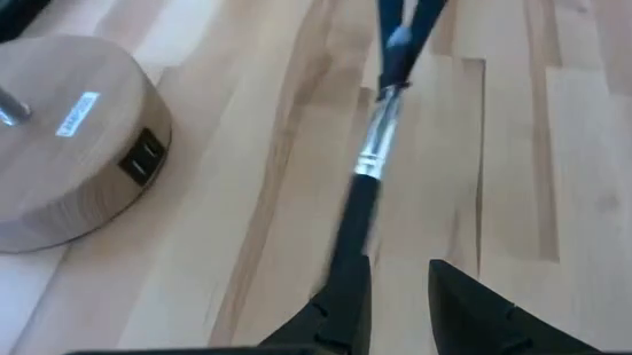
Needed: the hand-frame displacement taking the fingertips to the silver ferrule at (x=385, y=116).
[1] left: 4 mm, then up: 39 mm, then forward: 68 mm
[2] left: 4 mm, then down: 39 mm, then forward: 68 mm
1
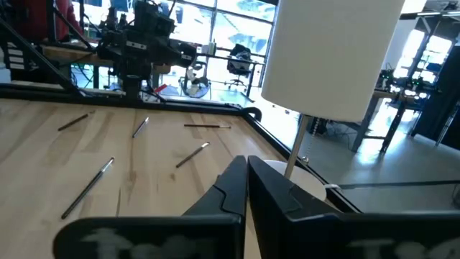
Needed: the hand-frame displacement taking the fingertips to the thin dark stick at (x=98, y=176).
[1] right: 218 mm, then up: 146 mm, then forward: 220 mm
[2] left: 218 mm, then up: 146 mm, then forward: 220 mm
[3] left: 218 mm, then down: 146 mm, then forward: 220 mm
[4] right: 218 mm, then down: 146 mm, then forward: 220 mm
3
